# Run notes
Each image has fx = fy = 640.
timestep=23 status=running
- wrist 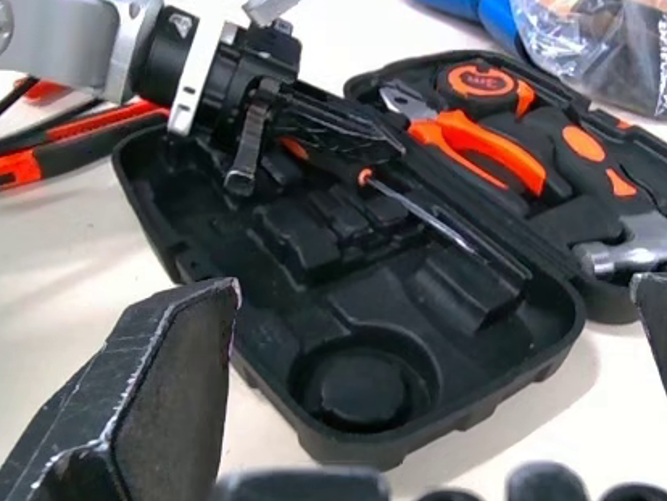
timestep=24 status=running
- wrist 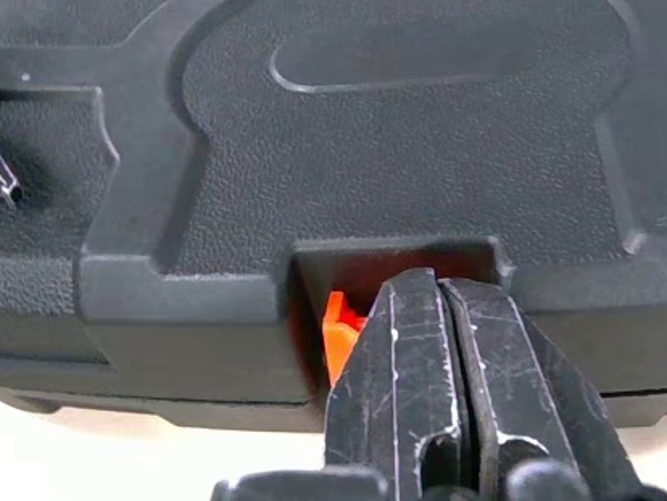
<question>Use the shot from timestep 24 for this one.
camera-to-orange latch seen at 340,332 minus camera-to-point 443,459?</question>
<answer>How much farther the orange latch seen at 340,332 is than point 443,459 from the camera: 4.8 cm.</answer>
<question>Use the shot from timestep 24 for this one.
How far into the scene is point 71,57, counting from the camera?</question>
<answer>In camera coordinates, point 71,57 has a depth of 15.1 cm.</answer>
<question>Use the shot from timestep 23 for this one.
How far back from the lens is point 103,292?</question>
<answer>In camera coordinates, point 103,292 has a depth of 29.9 cm.</answer>
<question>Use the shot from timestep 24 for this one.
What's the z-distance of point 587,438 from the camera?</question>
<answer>The image puts point 587,438 at a depth of 6.1 cm.</answer>
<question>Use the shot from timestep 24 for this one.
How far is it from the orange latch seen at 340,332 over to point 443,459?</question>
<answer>Between the orange latch seen at 340,332 and point 443,459, the distance is 4.9 cm.</answer>
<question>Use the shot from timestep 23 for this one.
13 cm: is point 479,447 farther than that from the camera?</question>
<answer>yes</answer>
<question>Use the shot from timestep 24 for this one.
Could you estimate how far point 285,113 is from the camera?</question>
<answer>From where the picture was taken, point 285,113 is about 12.8 cm away.</answer>
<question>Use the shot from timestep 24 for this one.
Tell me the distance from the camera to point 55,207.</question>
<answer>From where the picture was taken, point 55,207 is about 12.4 cm away.</answer>
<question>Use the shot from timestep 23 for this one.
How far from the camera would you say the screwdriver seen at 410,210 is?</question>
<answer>Along the camera's viewing axis, the screwdriver seen at 410,210 is 32.6 cm out.</answer>
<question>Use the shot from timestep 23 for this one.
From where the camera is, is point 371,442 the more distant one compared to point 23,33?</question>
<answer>no</answer>
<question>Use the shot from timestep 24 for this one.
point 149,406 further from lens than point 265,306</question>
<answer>yes</answer>
